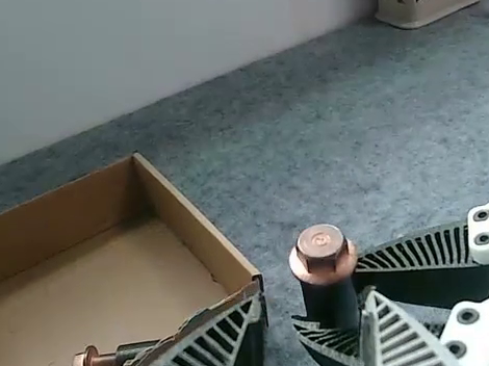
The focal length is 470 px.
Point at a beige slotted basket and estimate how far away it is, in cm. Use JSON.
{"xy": [408, 6], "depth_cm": 56.7}
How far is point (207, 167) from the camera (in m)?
0.402
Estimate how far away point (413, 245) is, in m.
0.164
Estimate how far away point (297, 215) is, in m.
0.349
